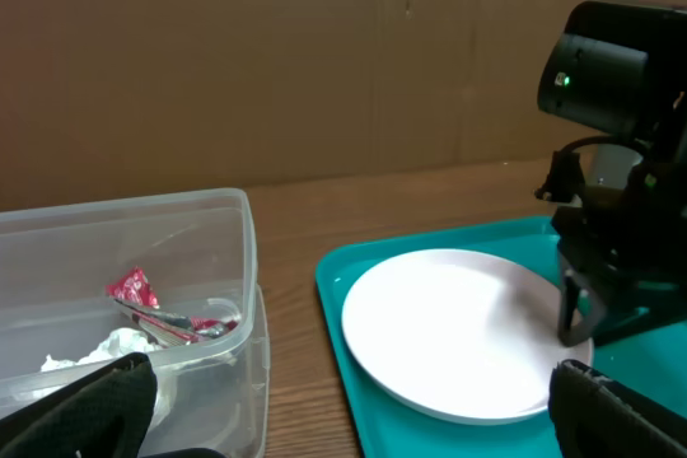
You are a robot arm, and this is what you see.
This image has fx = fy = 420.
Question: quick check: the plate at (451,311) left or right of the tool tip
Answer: Right, judging by the image.

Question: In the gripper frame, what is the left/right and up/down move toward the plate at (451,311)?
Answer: The gripper should go 8.3 cm to the right and 14.6 cm down.

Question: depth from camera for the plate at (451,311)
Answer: Its depth is about 35.5 cm.

